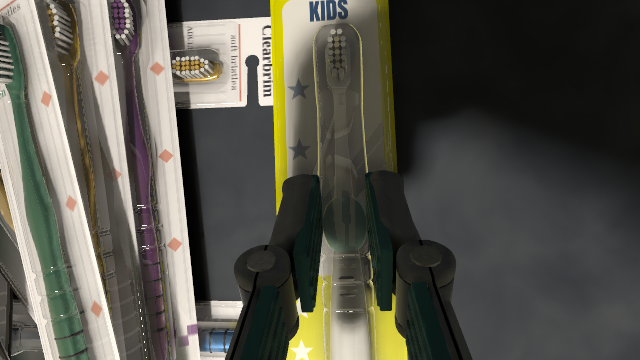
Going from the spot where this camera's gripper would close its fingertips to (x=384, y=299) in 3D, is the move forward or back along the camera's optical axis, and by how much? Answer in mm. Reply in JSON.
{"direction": "back", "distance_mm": 23}

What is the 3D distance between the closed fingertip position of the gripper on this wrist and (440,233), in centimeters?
9.3

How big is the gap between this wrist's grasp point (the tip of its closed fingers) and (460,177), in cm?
10.0

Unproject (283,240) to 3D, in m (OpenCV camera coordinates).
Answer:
(-0.010, 0.017, 0.110)

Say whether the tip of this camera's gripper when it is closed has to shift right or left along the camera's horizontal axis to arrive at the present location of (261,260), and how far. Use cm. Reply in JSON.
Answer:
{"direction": "left", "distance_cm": 2.4}

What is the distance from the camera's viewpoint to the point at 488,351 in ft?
0.669

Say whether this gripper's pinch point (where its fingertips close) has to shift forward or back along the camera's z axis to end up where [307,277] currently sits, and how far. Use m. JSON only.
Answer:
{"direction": "back", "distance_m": 0.026}

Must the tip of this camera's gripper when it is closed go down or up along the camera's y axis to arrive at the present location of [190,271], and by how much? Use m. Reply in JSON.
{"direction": "down", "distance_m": 0.033}

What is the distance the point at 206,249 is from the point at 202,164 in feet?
0.158

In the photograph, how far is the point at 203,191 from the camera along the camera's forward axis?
0.219m

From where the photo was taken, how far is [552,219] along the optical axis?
0.666ft

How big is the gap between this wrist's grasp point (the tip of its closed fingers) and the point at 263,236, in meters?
0.091

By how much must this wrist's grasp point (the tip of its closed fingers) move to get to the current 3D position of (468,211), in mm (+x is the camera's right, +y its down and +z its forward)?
(71, 2, 71)

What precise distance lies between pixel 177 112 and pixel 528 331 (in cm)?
22.5

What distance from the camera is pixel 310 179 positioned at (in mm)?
137

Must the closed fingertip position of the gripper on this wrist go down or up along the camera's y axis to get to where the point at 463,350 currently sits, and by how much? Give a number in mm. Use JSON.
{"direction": "down", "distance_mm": 22}

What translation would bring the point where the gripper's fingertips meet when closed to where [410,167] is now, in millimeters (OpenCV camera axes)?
(41, -22, 74)

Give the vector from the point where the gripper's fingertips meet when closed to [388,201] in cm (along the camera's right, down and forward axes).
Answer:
(1.3, -0.8, -1.3)

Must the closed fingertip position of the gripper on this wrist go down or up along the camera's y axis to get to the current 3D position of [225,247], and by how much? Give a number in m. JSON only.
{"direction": "down", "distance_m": 0.023}

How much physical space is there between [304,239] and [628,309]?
0.630 feet
